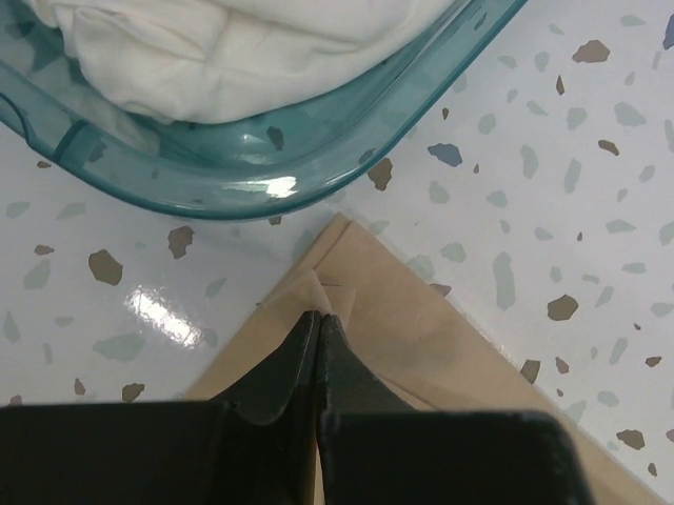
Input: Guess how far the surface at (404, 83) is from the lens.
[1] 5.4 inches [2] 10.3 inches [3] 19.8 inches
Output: 1
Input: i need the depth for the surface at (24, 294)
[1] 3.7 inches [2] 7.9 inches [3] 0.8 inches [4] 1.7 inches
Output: 2
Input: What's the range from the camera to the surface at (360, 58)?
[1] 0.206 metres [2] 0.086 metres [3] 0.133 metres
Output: 1
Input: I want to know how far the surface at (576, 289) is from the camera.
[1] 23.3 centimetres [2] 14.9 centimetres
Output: 1
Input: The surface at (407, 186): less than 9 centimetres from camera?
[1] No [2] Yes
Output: 1
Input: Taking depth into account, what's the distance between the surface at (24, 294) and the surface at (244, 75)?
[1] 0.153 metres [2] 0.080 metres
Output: 1
